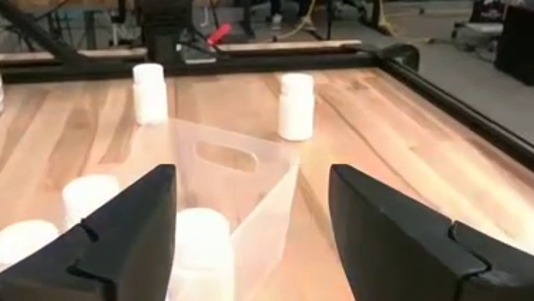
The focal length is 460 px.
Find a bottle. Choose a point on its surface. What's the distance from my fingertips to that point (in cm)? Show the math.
Where the fingertips would meet: pixel (264, 192), depth ≈ 10.9 cm
Bottle: pixel (298, 98), depth ≈ 51.2 cm
Ahead = object depth - fingertip depth = 51.2 - 10.9 = 40.3 cm
Right of the fingertips ≈ 7.7 cm
Down from the fingertips ≈ -3.6 cm
Straight-line distance = √(ahead² + right² + down²) = √(40.3² + 7.7² + (-3.6)²) = 41.2 cm
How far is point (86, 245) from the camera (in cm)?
6.7
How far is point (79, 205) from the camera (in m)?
0.29
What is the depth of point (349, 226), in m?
0.09
